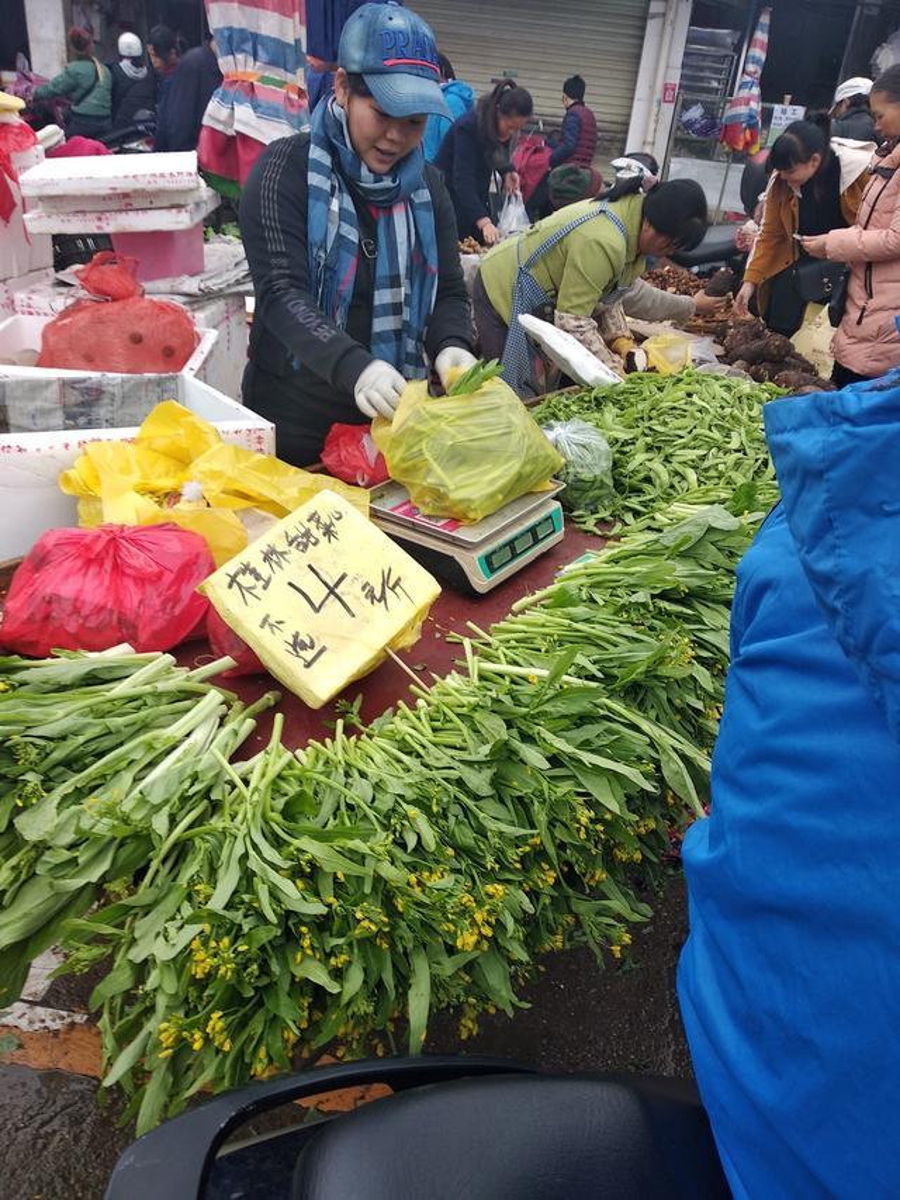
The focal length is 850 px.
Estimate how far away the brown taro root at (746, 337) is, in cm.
577.5
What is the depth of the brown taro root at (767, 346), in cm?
556.2
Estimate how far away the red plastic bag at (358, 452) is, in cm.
242.0
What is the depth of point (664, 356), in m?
4.617
